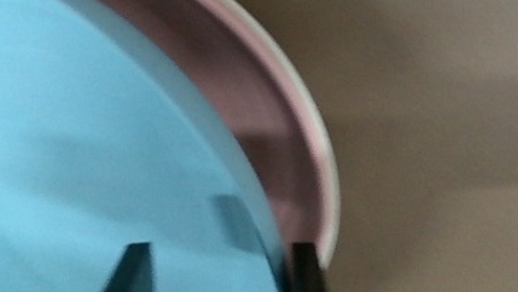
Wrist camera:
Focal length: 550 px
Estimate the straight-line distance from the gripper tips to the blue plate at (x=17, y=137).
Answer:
86 mm
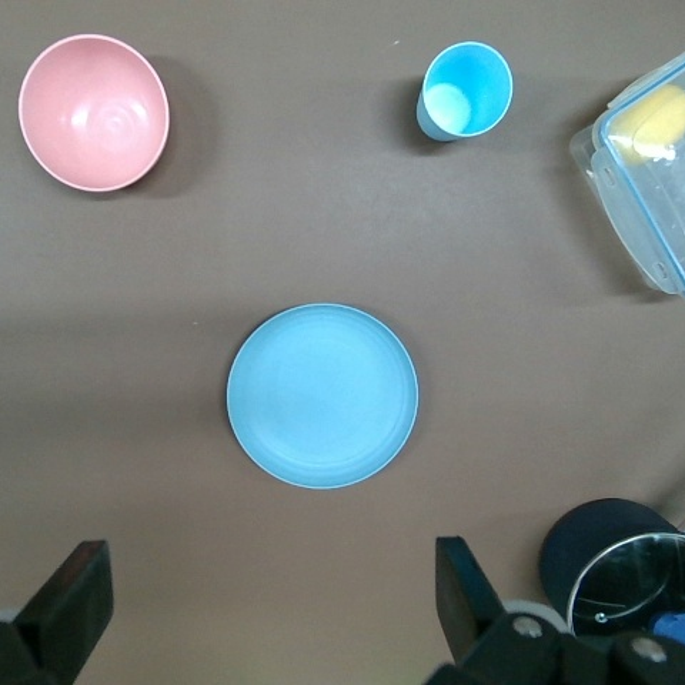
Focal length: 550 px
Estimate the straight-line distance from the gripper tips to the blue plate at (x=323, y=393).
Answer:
434 mm
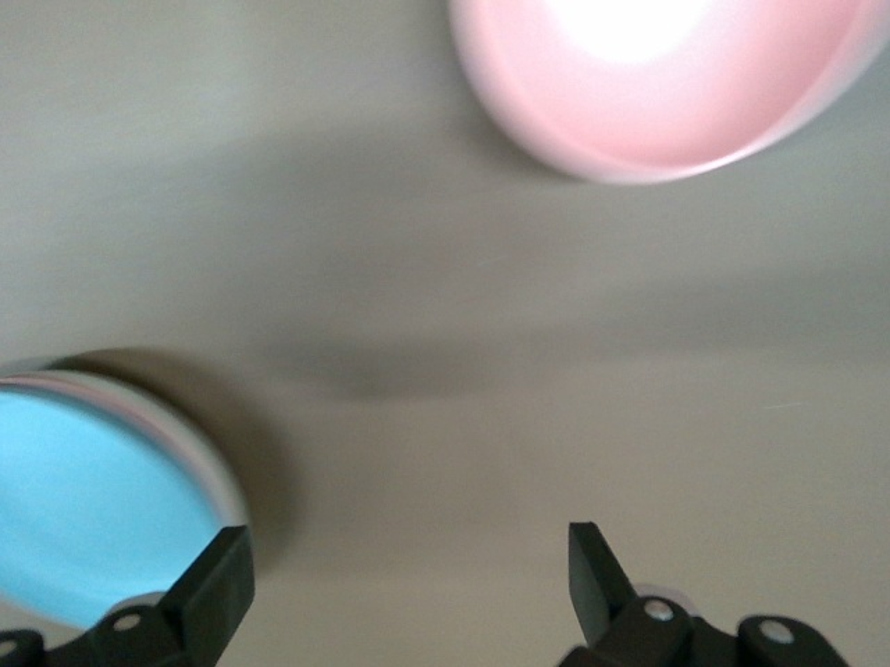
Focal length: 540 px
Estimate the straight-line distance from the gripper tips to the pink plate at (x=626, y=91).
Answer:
194 mm
